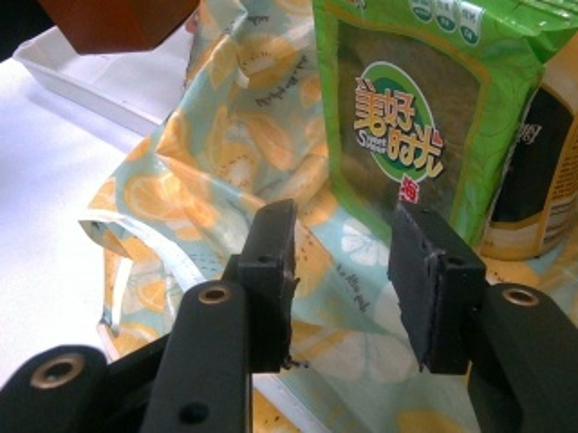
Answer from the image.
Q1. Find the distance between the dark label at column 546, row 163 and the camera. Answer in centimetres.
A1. 14cm

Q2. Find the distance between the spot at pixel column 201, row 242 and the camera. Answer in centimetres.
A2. 16cm

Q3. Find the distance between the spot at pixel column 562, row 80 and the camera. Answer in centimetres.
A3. 12cm

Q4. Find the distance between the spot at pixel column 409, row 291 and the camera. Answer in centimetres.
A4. 9cm

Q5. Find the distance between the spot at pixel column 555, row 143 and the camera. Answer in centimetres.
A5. 14cm

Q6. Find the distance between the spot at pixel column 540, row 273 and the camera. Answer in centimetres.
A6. 18cm

